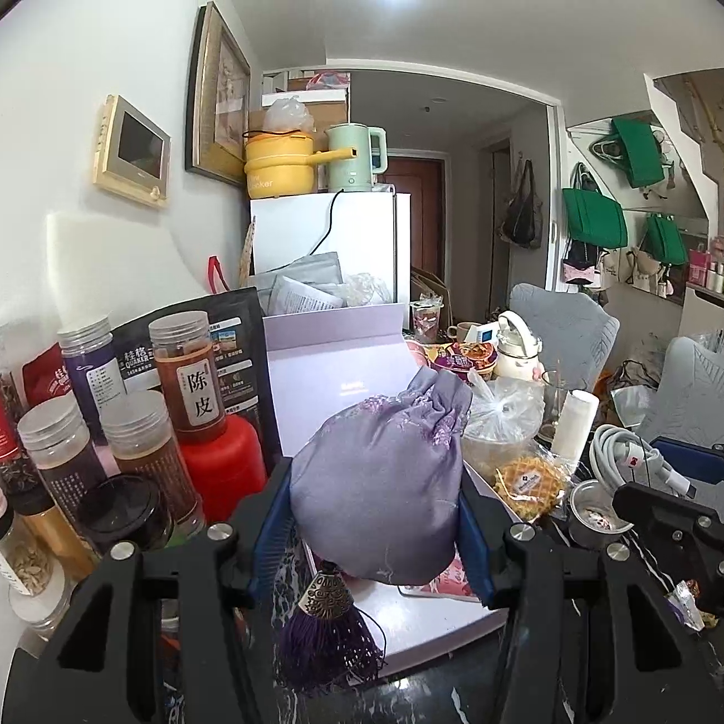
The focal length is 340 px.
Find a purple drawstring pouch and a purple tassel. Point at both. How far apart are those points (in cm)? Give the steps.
Purple drawstring pouch: at (376, 481), depth ≈ 9.4 cm
Purple tassel: at (327, 644), depth ≈ 9.0 cm
Gap across the image ≈ 6.4 cm
Depth gap = 9.4 - 9.0 = 0.4 cm
Total distance = √(gap across the image² + depth gap²) = √(6.4² + 0.4²) = 6.4 cm
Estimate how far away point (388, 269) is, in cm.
106.2
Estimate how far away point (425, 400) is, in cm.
11.3
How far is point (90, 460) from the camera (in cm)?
18.8
